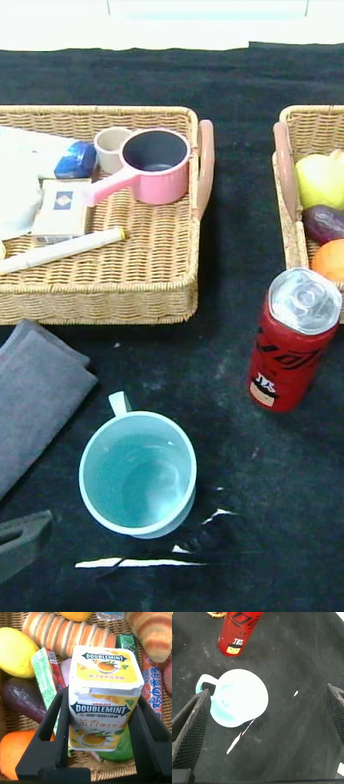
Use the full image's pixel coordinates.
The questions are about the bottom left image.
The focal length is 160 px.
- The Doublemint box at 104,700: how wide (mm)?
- 46 millimetres
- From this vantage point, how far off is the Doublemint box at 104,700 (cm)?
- 10.2 centimetres
